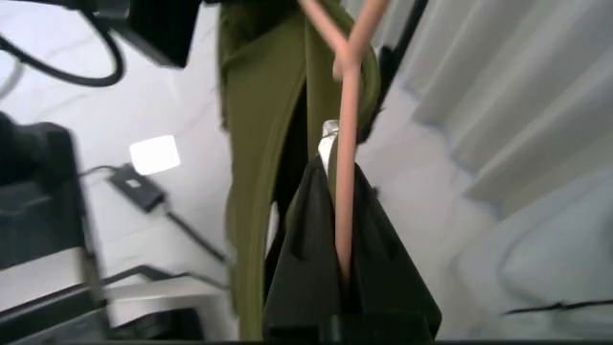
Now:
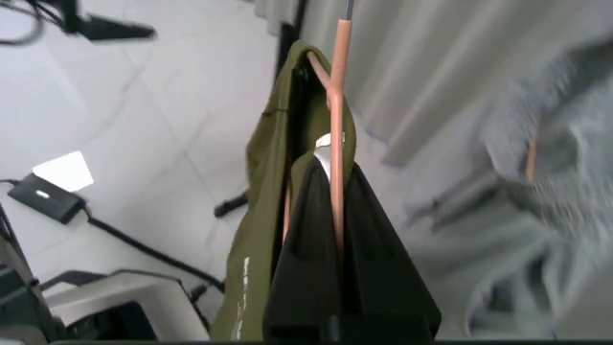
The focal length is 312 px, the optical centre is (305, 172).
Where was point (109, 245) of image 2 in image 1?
[181, 240]
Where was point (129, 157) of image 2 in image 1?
[209, 157]
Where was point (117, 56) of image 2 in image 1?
[212, 58]
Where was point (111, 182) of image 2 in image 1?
[190, 179]
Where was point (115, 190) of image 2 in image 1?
[193, 187]
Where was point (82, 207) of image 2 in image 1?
[165, 200]
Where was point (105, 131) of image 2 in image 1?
[192, 130]
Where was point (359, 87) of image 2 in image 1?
[452, 109]
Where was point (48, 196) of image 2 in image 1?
[139, 185]
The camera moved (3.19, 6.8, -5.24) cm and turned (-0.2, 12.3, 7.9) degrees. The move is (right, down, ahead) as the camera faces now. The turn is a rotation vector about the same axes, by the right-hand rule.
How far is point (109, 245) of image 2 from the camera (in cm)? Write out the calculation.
In image 1: (181, 240)
Lens distortion: small
With the camera's turn undone = (181, 240) rotated by (0.2, -12.3, -7.9) degrees = (108, 270)
Disparity in y = 270 - 245 = 25 px
Pixels from centre = 270 - 172 = 98 px
Depth = (focal length · move down - pixels from centre · move ahead) / disparity = (312 · 6.8 - 98 · (-5.24)) / 25 = (2121.6 - (-513.52)) / 25 = 2635.12 / 25 = 105.4 cm
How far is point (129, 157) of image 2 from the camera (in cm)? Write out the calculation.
In image 1: (209, 157)
Lens distortion: small
With the camera's turn undone = (209, 157) rotated by (0.2, -12.3, -7.9) degrees = (128, 174)
Disparity in y = 174 - 157 = 17 px
Pixels from centre = 174 - 172 = 2 px
Depth = (focal length · move down - pixels from centre · move ahead) / disparity = (312 · 6.8 - 2 · (-5.24)) / 17 = (2121.6 - (-10.48)) / 17 = 2132.08 / 17 = 125.4 cm
